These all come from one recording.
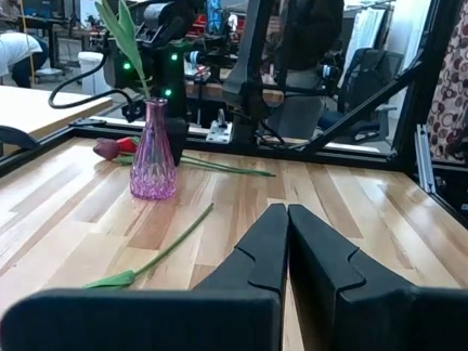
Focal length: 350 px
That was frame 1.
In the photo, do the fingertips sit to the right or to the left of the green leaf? right
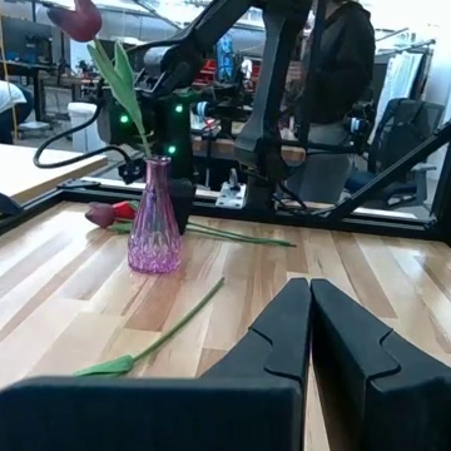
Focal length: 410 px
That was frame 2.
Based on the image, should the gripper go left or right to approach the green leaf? left
